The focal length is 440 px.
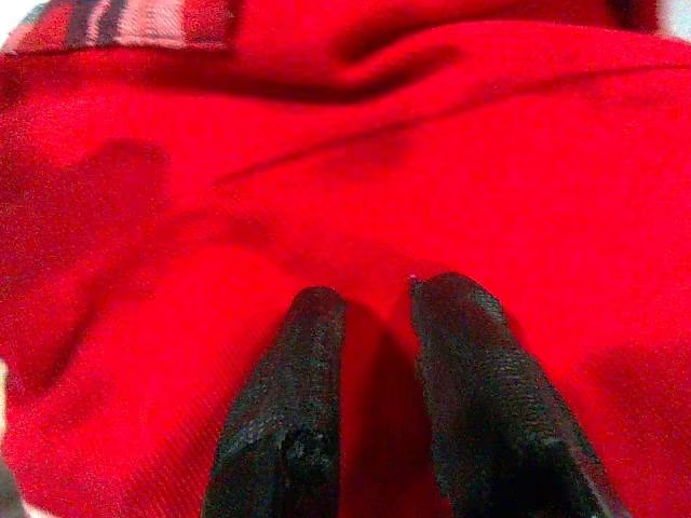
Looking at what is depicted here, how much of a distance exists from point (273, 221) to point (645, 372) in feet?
0.303

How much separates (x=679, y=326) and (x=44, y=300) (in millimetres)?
152

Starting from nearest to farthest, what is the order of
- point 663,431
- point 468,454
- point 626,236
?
point 468,454 < point 663,431 < point 626,236

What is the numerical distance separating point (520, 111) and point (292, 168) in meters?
0.063

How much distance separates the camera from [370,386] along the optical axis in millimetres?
96

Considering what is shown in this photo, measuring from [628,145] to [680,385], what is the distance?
0.059 metres

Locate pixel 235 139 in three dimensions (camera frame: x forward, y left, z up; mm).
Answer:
(125, 32, 32)

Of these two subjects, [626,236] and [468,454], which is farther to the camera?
[626,236]

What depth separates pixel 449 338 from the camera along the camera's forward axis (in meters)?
0.074

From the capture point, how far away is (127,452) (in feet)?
0.299

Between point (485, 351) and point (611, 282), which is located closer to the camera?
point (485, 351)

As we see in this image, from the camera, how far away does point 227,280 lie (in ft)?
0.371

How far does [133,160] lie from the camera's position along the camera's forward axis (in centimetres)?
12.7

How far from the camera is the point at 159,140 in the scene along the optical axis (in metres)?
0.127

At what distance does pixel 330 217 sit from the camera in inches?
4.55

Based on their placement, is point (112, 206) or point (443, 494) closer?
point (443, 494)

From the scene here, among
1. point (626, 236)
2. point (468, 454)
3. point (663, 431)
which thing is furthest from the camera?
point (626, 236)

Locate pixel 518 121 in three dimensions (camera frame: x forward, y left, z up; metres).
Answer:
(0.114, -0.046, 0.035)

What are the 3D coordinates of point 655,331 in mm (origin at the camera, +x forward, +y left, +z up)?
(92, -66, -17)

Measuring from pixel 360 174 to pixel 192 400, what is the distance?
0.228 feet

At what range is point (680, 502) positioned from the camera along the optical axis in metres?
0.078

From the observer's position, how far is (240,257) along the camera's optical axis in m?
0.116
